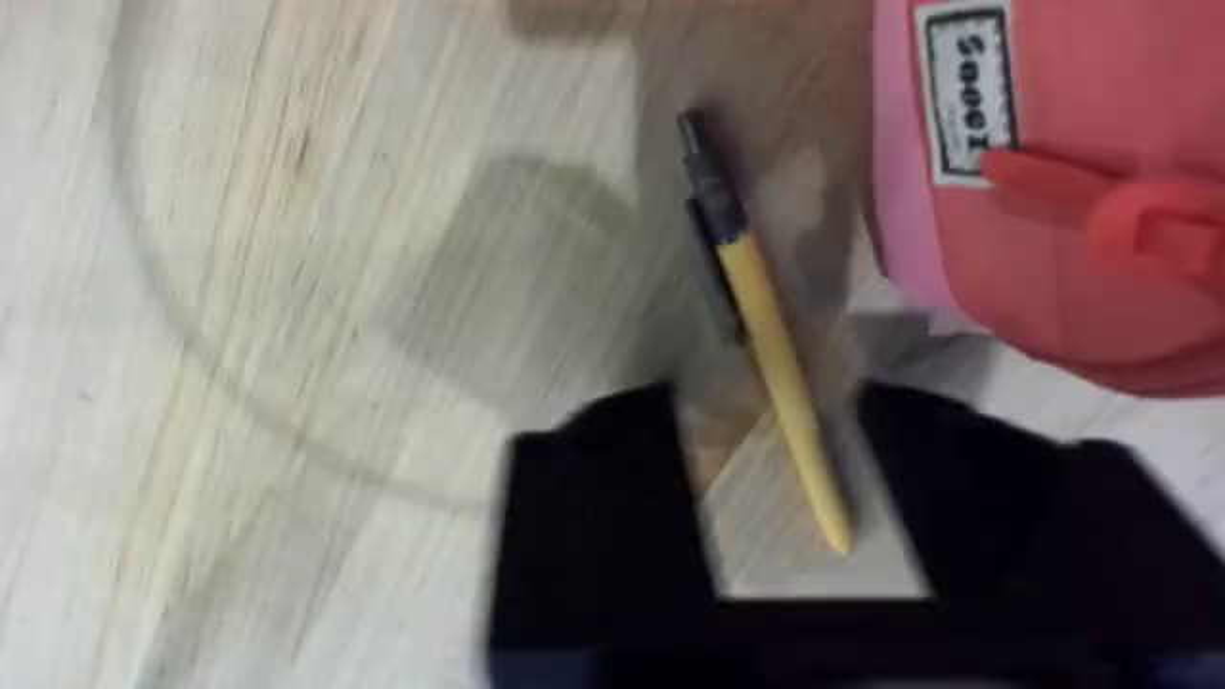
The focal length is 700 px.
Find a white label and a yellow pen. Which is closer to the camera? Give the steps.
White label: at (963, 27), depth ≈ 12.9 cm
Yellow pen: at (716, 207), depth ≈ 17.5 cm
Depths: 12.9 < 17.5
Closer to the camera: white label
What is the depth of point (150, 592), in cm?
23.3
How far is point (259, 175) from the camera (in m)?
0.179
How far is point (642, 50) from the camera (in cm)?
16.9
